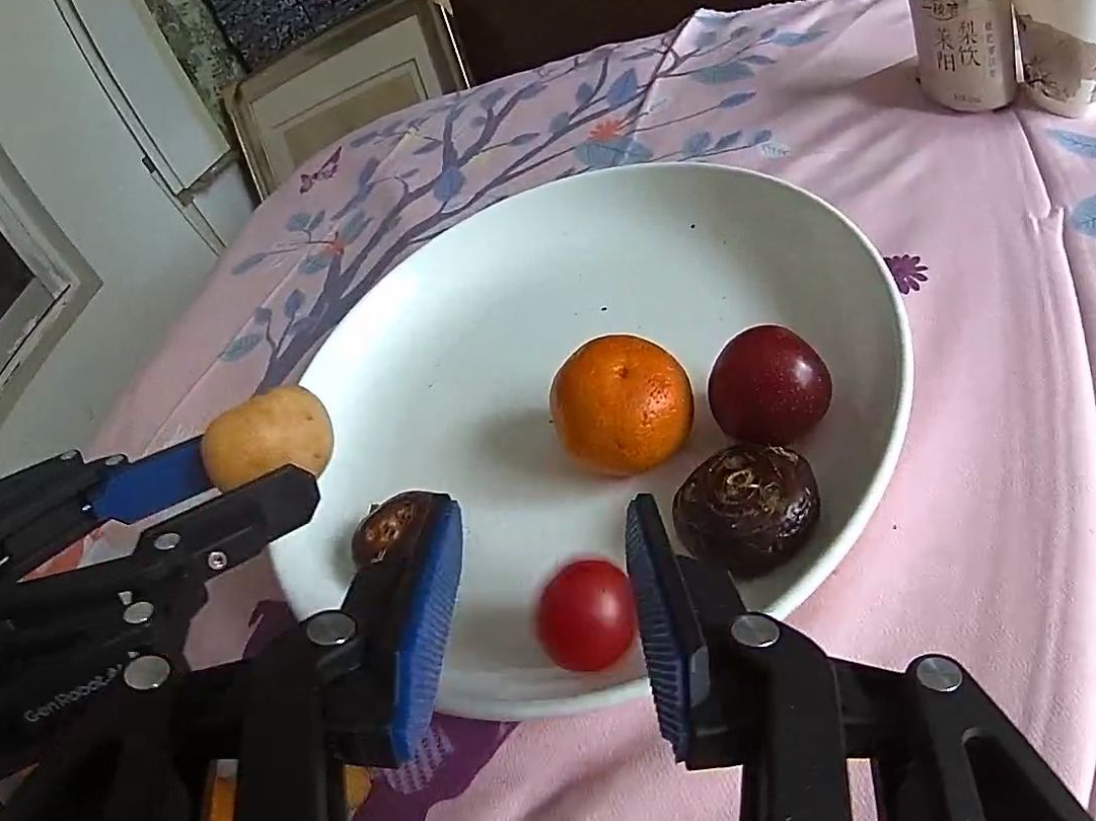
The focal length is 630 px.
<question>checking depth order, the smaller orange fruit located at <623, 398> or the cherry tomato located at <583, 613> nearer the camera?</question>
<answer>Should be the cherry tomato.</answer>
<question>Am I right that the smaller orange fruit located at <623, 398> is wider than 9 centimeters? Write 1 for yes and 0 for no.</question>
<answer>0</answer>
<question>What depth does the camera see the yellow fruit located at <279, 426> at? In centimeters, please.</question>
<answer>Depth: 16.9 centimeters.</answer>
